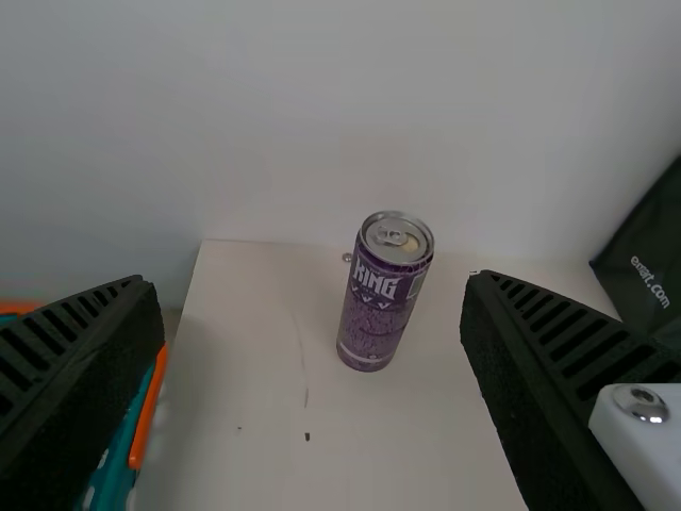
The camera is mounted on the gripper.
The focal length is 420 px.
1. How wide is the can, so I know how far to open the claw (m)? Format: JSON
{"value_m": 0.054}
2. How far away from the viewer does the can sit (m)? Format: JSON
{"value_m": 0.298}
